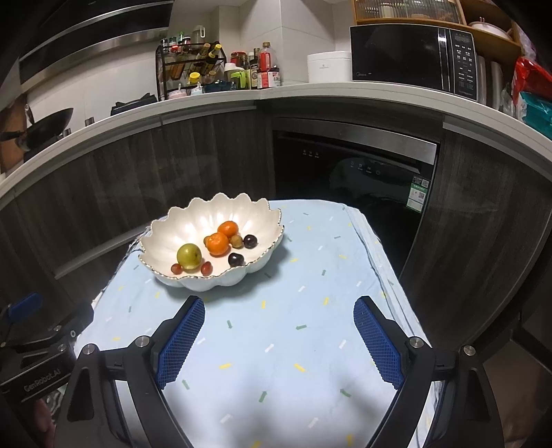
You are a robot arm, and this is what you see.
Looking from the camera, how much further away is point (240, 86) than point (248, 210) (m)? About 0.280 m.
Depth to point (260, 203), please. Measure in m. About 0.464 m.
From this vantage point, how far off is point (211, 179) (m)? About 0.725 m.
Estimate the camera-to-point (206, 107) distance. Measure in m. About 0.579 m.
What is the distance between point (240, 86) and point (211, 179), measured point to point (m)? About 0.468 m.
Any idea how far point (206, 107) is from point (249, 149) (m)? About 0.242 m.
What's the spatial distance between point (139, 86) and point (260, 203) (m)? About 1.027 m.
